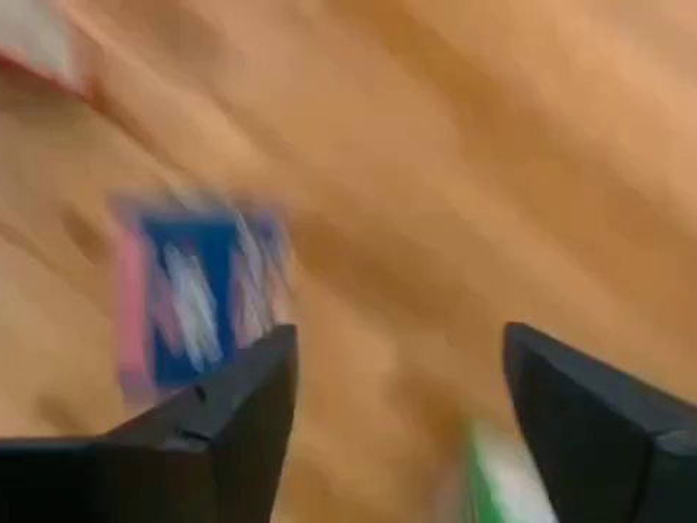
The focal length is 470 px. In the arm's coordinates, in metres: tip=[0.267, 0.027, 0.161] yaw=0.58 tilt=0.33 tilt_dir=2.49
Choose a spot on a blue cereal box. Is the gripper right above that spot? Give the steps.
Blue cereal box: at (201, 253)
Where the gripper would land: (412, 279)
Error right in the picture ~ -0.072 m
Error up in the picture ~ 0.018 m
Picture right, in the arm's axes = (cos(yaw), sin(yaw)) = (cos(0.58), sin(0.58)) = (0.836, 0.548)
Picture up, in the arm's axes = (-sin(yaw), cos(yaw)) = (-0.548, 0.836)
Move = error right * picture right + error up * picture up = -0.072 * (0.836, 0.548) + 0.018 * (-0.548, 0.836) = (-0.070, -0.024) m
Target = tip + move = (0.267, 0.027) + (-0.070, -0.024) = (0.197, 0.003) m
Distance to move = sqrt((-0.070)**2 + (-0.024)**2) = 0.074 m
Lined up (within 0.02 m)? 0.074 >= 0.02, so no
